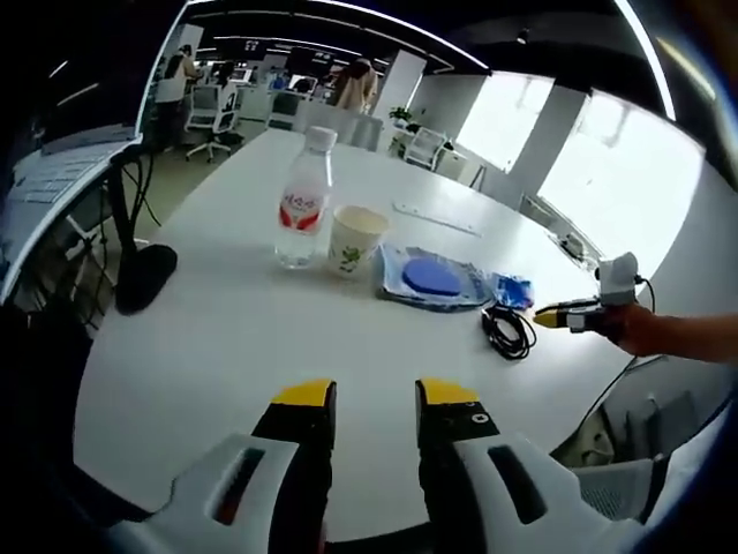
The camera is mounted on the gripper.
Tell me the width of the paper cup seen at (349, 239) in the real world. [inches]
Probably around 2.3 inches.
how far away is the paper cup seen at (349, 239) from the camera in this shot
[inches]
Roughly 11.0 inches.
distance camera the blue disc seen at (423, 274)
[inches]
Its depth is about 14.9 inches.
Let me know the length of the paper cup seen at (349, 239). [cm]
It comes to about 9.1 centimeters.
